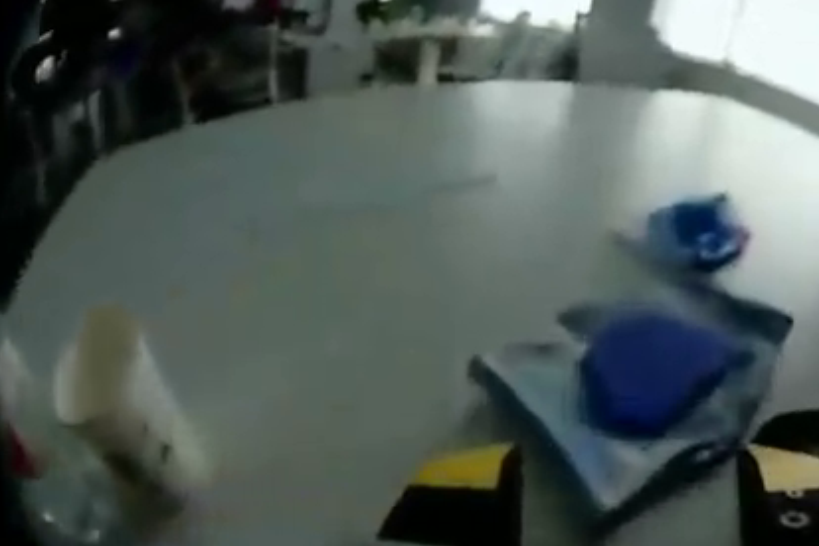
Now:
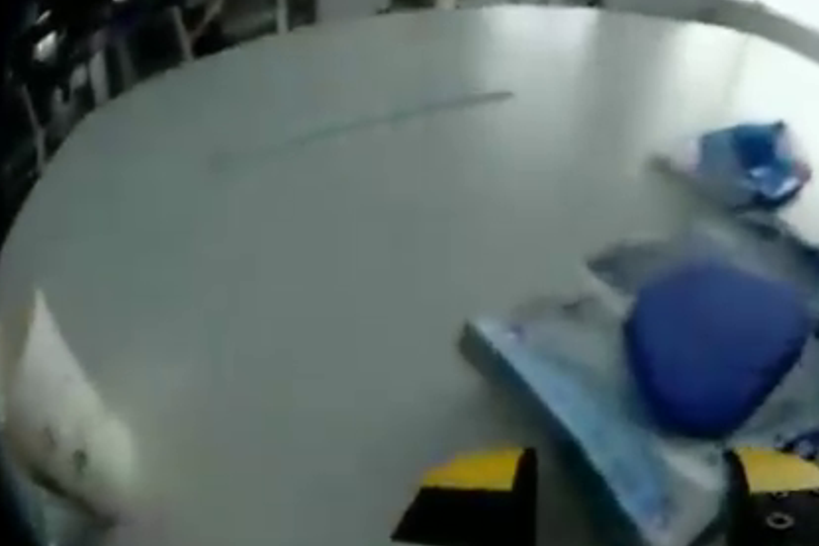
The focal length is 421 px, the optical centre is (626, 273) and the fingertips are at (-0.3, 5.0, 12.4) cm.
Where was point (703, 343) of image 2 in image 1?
[642, 373]
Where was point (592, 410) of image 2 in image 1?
[559, 417]
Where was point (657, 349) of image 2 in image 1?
[610, 377]
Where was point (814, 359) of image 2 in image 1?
[733, 383]
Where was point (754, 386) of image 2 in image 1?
[683, 403]
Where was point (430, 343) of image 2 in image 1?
[436, 376]
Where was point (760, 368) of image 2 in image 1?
[688, 390]
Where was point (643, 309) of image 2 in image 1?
[598, 350]
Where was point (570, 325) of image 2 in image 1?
[541, 361]
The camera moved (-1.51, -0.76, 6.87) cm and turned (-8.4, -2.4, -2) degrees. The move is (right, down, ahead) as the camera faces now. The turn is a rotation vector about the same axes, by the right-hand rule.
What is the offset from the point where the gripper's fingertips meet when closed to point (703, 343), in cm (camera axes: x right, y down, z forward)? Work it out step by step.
In image 1: (642, 373)
Lens distortion: small
With the camera's turn undone = (642, 373) rotated by (8.4, 2.4, 2) degrees = (657, 310)
Disparity in x = 657 - 703 = -46 px
Pixels from centre = 657 - 626 = 31 px
Depth = (focal length * move right - pixels from centre * move ahead) / disparity = (421 * (-1.51) - 31 * 6.87) / (-46) = (-635.71 - 212.97) / (-46) = -848.68 / (-46) = 18.4 cm
Right of the camera = (x - centre x) * depth / focal length = (703 - 626) * 18.4 / 421 = 3.4 cm
Down from the camera = (y - centre y) * depth / focal length = (343 - 273) * 18.4 / 421 = 3.1 cm
Offset = (right, down, depth) - fingertips = (3.4, 3.1, 18.4) - (-0.3, 5.0, 12.4) = (3.7, -1.9, 6.0) cm
Between the fingers? no
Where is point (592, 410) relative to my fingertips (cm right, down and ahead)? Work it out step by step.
In image 1: (559, 417)
Lens distortion: small
With the camera's turn undone = (559, 417) rotated by (8.4, 2.4, 2) degrees = (575, 348)
Disparity in y = 348 - 410 = -62 px
Pixels from centre = 348 - 273 = 75 px
Depth = (focal length * move down - pixels from centre * move ahead) / disparity = (421 * (-0.76) - 75 * 6.87) / (-62) = (-319.96 - 515.25) / (-62) = -835.21 / (-62) = 13.5 cm
Right of the camera: about -1.1 cm
Down from the camera: about 4.6 cm
Offset = (right, down, depth) - fingertips = (-1.1, 4.6, 13.5) - (-0.3, 5.0, 12.4) = (-0.8, -0.4, 1.1) cm
Between the fingers? maybe
